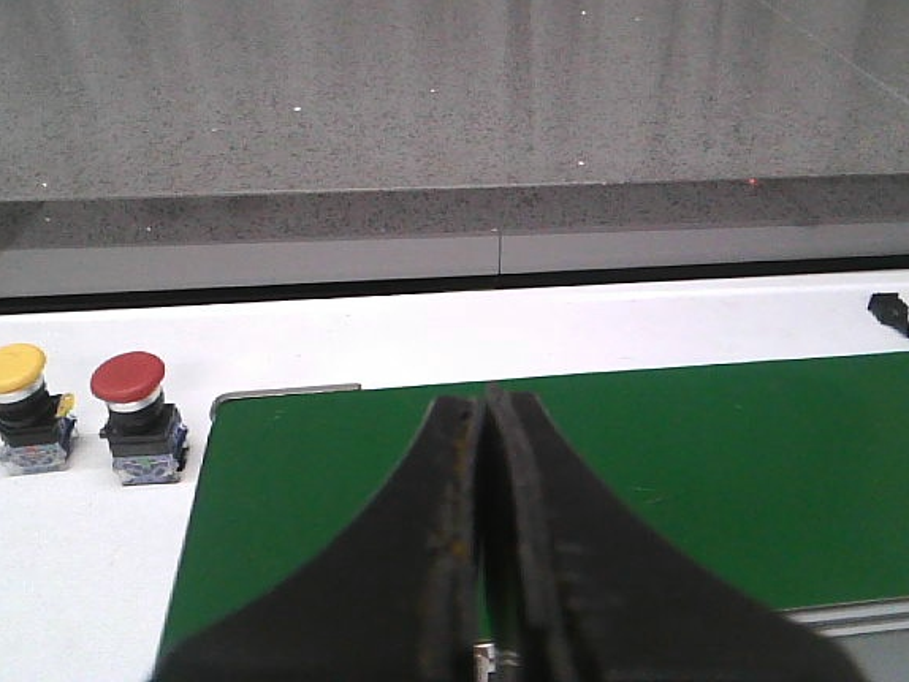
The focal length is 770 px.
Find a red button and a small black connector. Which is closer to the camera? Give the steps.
Red button: pixel (127, 377), depth ~ 42.7 cm
Small black connector: pixel (887, 306), depth ~ 58.9 cm
Depths: 42.7 < 58.9
Closer: red button
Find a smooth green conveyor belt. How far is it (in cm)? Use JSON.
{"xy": [821, 480], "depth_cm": 37.7}
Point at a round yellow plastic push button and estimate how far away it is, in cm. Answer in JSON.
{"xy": [11, 366], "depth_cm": 43.5}
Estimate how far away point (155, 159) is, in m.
0.598
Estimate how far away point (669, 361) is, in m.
0.554
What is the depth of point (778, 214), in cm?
60.1
